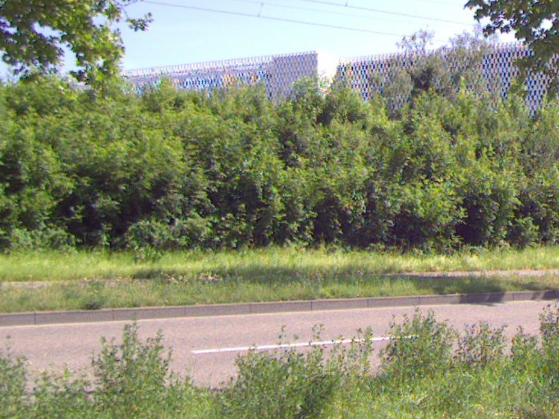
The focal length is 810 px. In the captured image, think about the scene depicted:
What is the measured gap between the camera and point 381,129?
33.3 m

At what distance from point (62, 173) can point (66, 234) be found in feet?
6.05

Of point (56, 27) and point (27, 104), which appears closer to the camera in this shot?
point (56, 27)

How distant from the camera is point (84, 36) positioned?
1446 centimetres

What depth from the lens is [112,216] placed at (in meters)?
25.3

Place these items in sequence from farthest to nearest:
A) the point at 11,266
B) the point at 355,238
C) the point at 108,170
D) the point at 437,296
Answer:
the point at 355,238 > the point at 108,170 > the point at 11,266 > the point at 437,296

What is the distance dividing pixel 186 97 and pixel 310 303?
69.9 feet

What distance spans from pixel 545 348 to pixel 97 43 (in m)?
10.3

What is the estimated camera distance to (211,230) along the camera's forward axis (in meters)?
25.5

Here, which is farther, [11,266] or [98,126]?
[98,126]

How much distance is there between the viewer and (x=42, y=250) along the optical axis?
21.7 meters

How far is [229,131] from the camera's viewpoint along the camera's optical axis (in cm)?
2734

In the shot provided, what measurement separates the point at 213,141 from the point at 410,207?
6905 millimetres

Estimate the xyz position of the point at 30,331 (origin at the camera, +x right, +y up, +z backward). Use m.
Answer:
(-2.89, -1.39, -10.20)

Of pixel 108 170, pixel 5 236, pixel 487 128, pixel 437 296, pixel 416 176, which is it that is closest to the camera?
pixel 437 296

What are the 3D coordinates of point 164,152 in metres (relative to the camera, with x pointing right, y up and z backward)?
(-3.52, 1.76, -26.58)

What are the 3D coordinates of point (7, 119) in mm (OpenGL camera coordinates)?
(-7815, 2550, -25467)

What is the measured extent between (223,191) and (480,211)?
907 cm

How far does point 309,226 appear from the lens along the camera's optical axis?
88.3 feet

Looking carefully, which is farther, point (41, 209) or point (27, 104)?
point (27, 104)

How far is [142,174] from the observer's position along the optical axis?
2508 centimetres

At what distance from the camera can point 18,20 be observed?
14438mm

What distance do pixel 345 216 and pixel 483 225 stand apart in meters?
5.46
